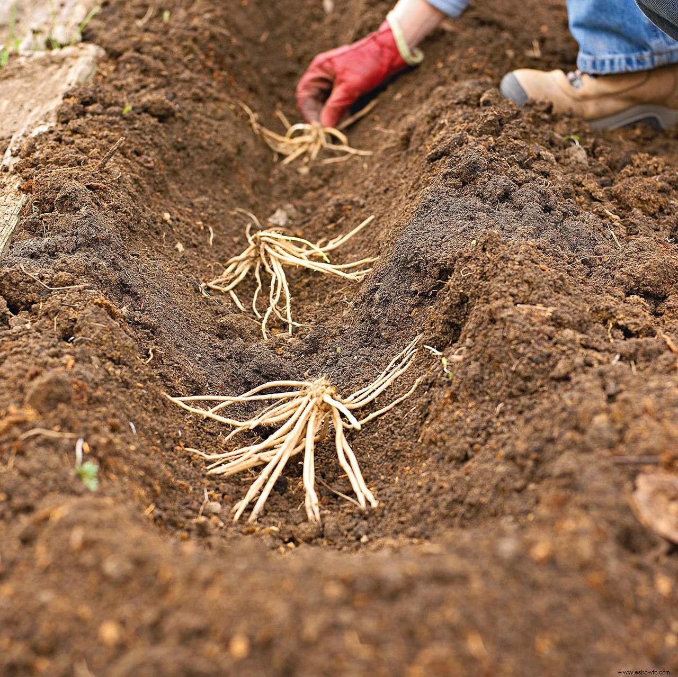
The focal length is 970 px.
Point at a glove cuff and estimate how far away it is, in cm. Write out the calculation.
Location: (402, 43)
Edge pixels: (387, 14), (417, 65)
Size in pixels = sqrt((417 - 387)^2 + (65 - 14)^2) = 59 px
True size ≈ 9.3 cm
Distance from the camera = focal length * true size / size in pixels = 970 * 9.3 / 59 = 152.9 cm
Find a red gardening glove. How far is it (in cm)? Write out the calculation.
Location: (346, 75)
Edge pixels: (300, 110), (394, 40)
Size in pixels = sqrt((394 - 300)^2 + (110 - 40)^2) = 117 px
True size ≈ 18.8 cm
Distance from the camera = focal length * true size / size in pixels = 970 * 18.8 / 117 = 155.9 cm
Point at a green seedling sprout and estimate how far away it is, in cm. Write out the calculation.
Location: (86, 468)
Edge pixels: (78, 438), (94, 490)
Size in pixels = sqrt((94 - 78)^2 + (490 - 438)^2) = 54 px
True size ≈ 5.1 cm
Distance from the camera = focal length * true size / size in pixels = 970 * 5.1 / 54 = 91.6 cm
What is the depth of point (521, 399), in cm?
97.8
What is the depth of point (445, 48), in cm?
157.3
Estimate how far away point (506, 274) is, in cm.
105.3
